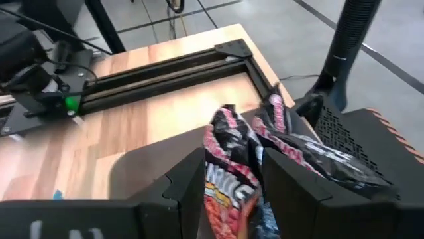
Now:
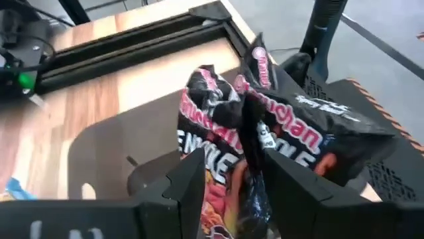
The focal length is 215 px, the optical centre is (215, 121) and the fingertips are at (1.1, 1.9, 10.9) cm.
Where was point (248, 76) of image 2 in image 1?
[264, 119]
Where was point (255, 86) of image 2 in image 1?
[271, 129]
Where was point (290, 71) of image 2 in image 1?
[304, 111]
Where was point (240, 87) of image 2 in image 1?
[258, 128]
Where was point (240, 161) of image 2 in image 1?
[255, 191]
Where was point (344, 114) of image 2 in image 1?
[346, 162]
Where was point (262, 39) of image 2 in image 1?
[278, 87]
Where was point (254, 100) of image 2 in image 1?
[269, 142]
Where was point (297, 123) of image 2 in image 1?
[305, 166]
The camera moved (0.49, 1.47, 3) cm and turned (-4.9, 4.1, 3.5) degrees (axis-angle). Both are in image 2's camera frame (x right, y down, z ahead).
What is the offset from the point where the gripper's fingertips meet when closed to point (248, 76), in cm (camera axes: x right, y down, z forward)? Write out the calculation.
Same point in image 1: (264, 119)
Lens distortion: small
Without the rotation = (264, 119) rotated by (4.9, -4.1, -3.5) degrees = (247, 98)
Shift in y = 98 − 76 = 22 px
Pixels from centre = 98 − 121 = -23 px
Depth = (focal length × move down − pixels from centre × move ahead) / shift = (215 × 1.47 − (-23) × 3) / 22 = (316.05 − (-69)) / 22 = 385.05 / 22 = 17.5 cm
Right of the camera = (x − centre x) × depth / focal length = (248 − 215) × 17.5 / 215 = 2.7 cm
Down from the camera = (y − centre y) × depth / focal length = (76 − 121) × 17.5 / 215 = -3.7 cm
Offset = (right, down, depth) − fingertips = (2.7, -3.7, 17.5) − (1.1, 1.9, 10.9) = (1.6, -5.6, 6.6) cm
Between the fingers? no
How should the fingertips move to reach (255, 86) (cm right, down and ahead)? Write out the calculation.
Same point in image 1: (271, 129)
Lens distortion: small
Without the rotation = (271, 129) rotated by (4.9, -4.1, -3.5) degrees = (255, 108)
Shift in y = 108 − 86 = 22 px
Pixels from centre = 108 − 121 = -13 px
Depth = (focal length × move down − pixels from centre × move ahead) / shift = (215 × 1.47 − (-13) × 3) / 22 = (316.05 − (-39)) / 22 = 355.05 / 22 = 16.1 cm
Right of the camera = (x − centre x) × depth / focal length = (255 − 215) × 16.1 / 215 = 3.0 cm
Down from the camera = (y − centre y) × depth / focal length = (86 − 121) × 16.1 / 215 = -2.6 cm
Offset = (right, down, depth) − fingertips = (3.0, -2.6, 16.1) − (1.1, 1.9, 10.9) = (1.9, -4.5, 5.2) cm
Between the fingers? no
